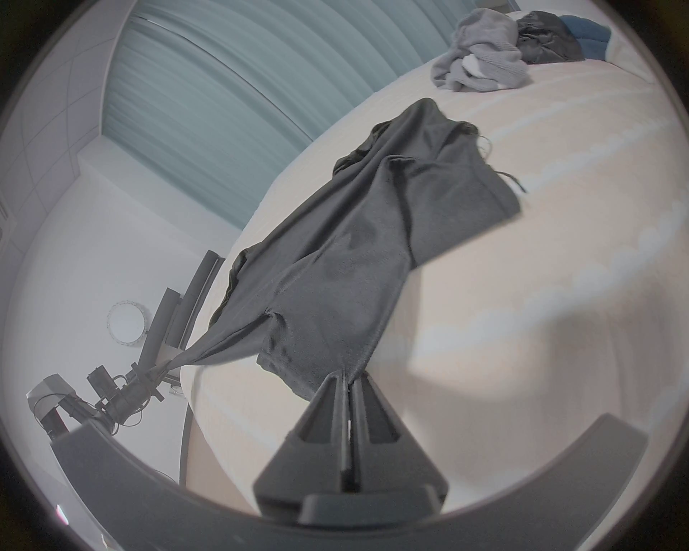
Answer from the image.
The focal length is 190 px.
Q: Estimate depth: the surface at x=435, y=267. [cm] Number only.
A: 10.3
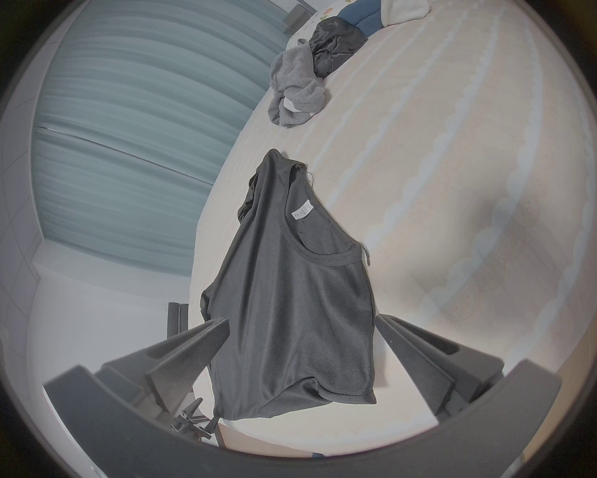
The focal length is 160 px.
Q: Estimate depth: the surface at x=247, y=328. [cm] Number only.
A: 26.0
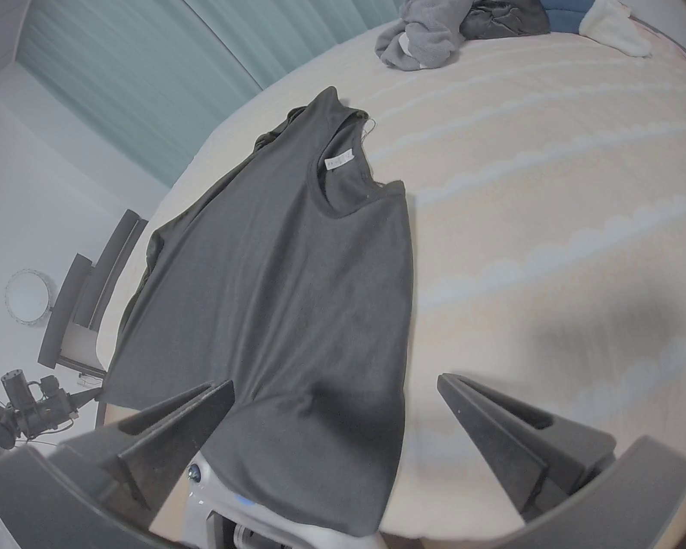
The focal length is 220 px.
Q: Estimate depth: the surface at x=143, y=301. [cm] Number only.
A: 32.8
